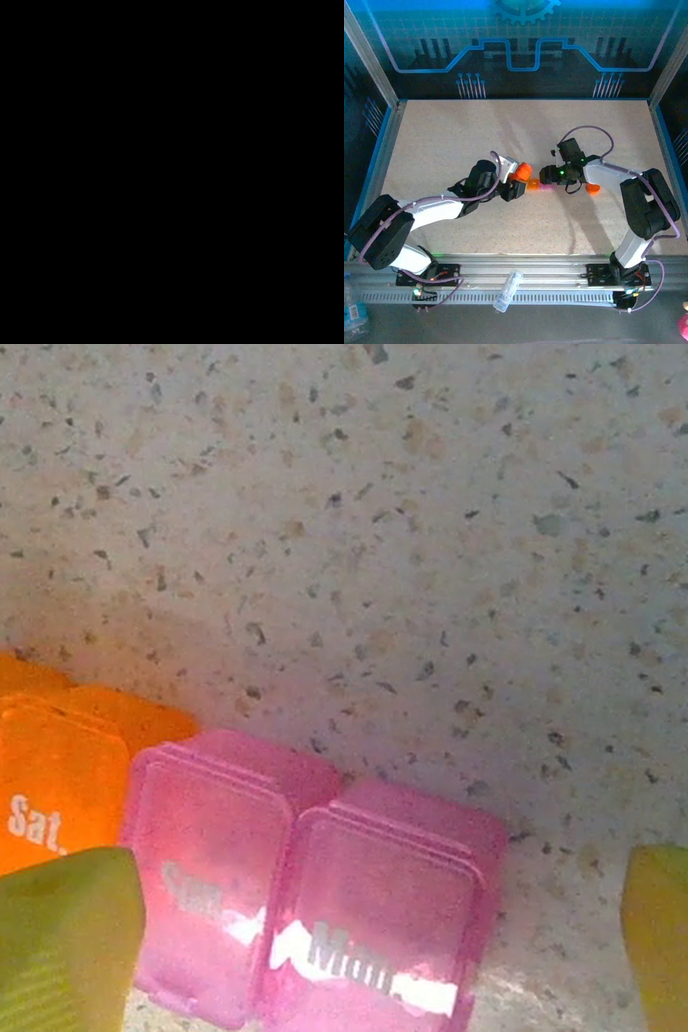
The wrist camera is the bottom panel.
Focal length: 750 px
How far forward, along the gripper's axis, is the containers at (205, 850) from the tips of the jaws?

9 mm

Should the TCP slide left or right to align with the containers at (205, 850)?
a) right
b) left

b

